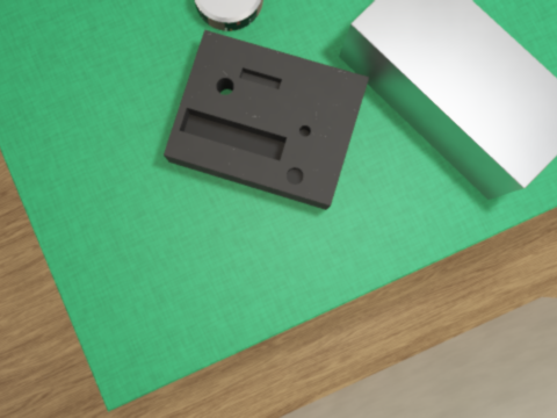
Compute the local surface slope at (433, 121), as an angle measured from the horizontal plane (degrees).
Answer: about 90°
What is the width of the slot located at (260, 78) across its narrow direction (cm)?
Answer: about 1.3 cm
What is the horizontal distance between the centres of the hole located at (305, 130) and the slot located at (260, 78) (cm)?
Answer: about 8.0 cm
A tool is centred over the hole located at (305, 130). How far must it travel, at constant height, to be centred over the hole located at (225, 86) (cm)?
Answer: about 10.6 cm
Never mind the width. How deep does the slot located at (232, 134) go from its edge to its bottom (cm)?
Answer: about 3.0 cm
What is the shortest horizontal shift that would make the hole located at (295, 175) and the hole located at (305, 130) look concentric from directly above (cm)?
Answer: about 5.3 cm
